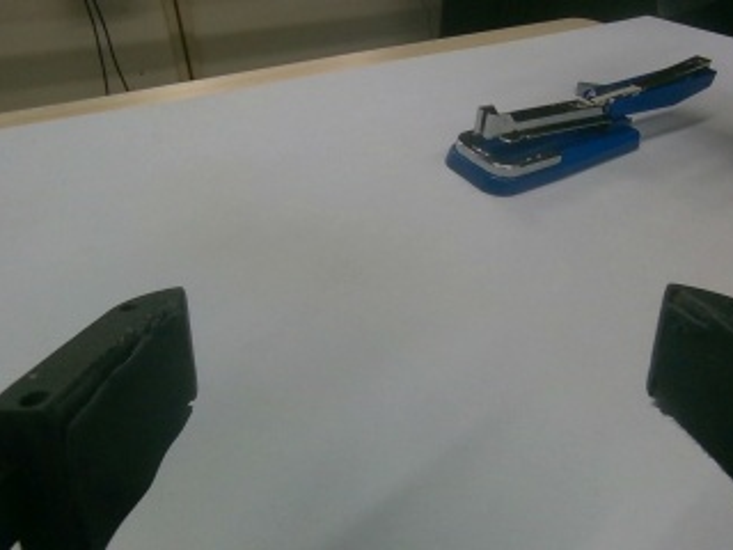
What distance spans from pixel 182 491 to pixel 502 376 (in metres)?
0.119

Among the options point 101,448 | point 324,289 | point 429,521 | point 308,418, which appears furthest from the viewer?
point 324,289

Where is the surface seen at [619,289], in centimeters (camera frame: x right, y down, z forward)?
(11.7, 0.7, 22.8)

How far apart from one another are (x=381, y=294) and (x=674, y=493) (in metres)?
0.130

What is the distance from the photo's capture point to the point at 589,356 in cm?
19.9

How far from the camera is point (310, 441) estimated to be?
0.556ft

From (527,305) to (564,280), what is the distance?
2.7 cm

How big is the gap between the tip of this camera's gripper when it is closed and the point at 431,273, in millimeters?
124

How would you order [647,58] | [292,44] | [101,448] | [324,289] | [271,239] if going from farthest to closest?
[292,44] > [647,58] > [271,239] > [324,289] > [101,448]

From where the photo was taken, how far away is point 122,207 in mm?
276

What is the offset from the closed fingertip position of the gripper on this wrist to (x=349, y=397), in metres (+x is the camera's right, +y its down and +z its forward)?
(-0.017, 0.037, 0.069)

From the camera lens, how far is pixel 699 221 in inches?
10.71

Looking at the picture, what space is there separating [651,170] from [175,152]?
306 millimetres

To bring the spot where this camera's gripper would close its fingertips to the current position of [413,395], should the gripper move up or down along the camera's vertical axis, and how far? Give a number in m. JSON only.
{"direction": "down", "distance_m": 0.037}

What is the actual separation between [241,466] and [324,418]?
0.104 ft

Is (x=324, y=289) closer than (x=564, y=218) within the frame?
Yes

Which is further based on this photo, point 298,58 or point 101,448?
point 298,58

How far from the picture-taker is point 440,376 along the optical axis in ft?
0.624

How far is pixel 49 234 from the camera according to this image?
0.256 metres

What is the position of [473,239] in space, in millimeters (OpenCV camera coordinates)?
(55, -18, 256)

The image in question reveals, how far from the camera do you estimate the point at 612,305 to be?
221 millimetres

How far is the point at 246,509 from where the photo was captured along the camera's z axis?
15.2 cm

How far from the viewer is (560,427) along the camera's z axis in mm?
174

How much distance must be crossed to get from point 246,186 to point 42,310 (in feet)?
0.407

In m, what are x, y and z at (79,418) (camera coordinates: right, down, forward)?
(-0.035, 0.018, 0.061)

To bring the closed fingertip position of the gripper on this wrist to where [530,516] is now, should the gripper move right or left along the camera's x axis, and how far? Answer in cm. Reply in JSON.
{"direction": "right", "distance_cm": 3.9}

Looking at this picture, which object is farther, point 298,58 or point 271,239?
point 298,58
